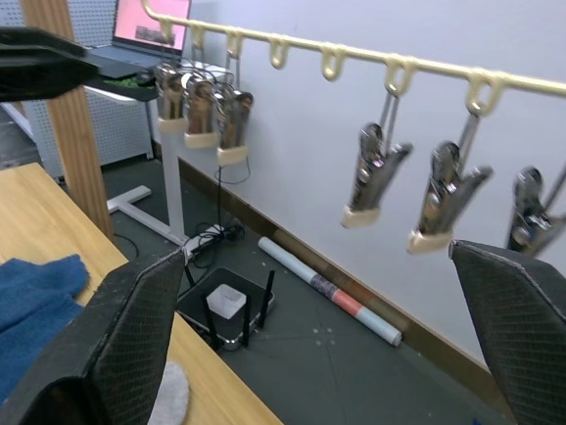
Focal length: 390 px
Measured from the camera, point (118, 378) is 0.065 m away.
The distance separating point (336, 338) and point (220, 118) is roughly 0.963 m.
The distance from the camera to point (220, 118) is 0.255 m.
Looking at point (390, 313) and point (56, 62), the camera sits closer to point (56, 62).
The extra depth of point (336, 338) over point (23, 268) is 0.706 m.
The z-distance from the camera to point (159, 358) is 0.084 m.
